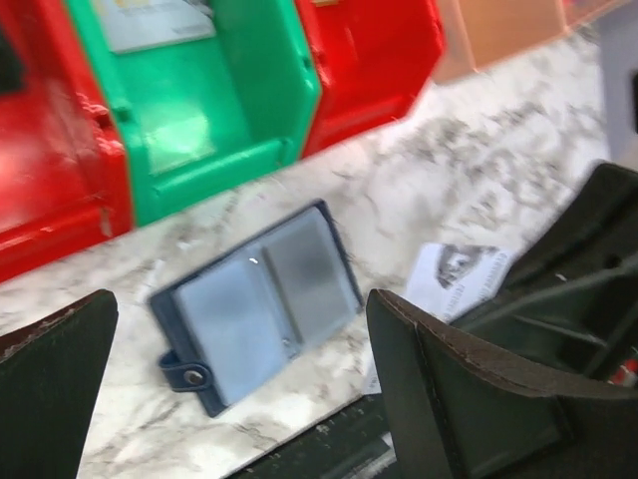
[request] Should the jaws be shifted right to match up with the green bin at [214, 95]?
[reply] No.
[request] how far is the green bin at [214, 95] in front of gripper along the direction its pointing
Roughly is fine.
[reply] Around 19cm.
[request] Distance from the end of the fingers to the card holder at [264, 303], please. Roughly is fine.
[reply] Around 17cm.
